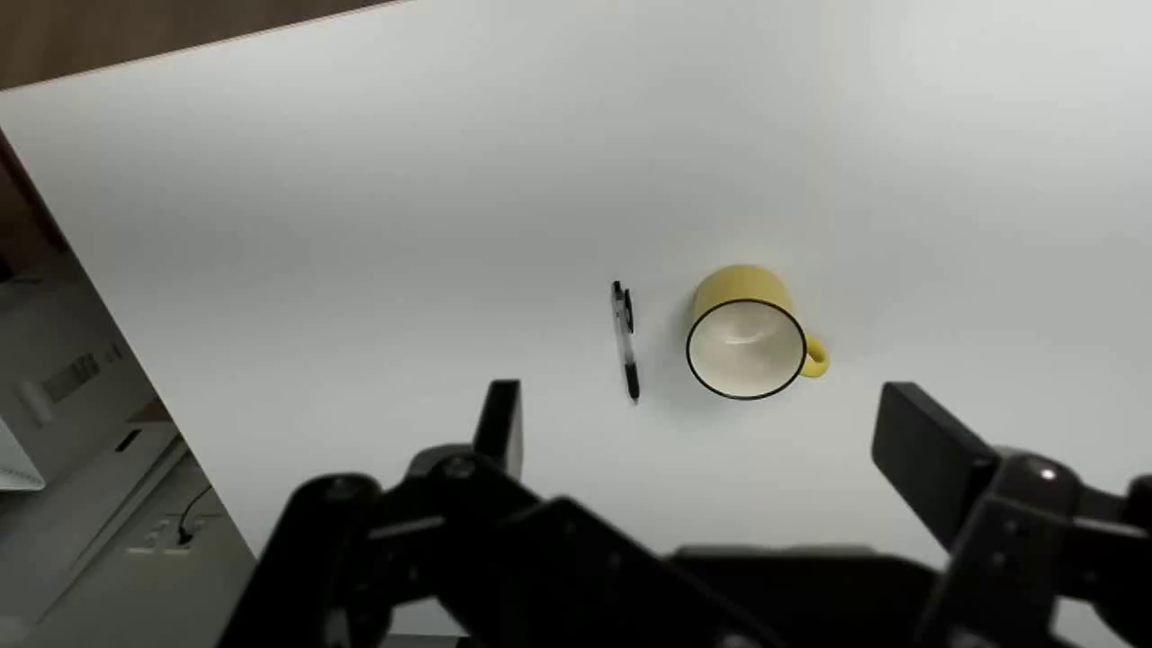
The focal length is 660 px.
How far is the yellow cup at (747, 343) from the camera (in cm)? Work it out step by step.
True size ≈ 11.5 cm
Opposite edges: (706, 278), (778, 391)
Size in the image = √((778 - 706)² + (391 - 278)²) = 134 px
Depth = focal length · true size / size in the image = 660 · 11.5 / 134 = 56.6 cm
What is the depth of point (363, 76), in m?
0.566
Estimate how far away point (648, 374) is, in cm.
67.8
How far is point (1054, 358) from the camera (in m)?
0.601
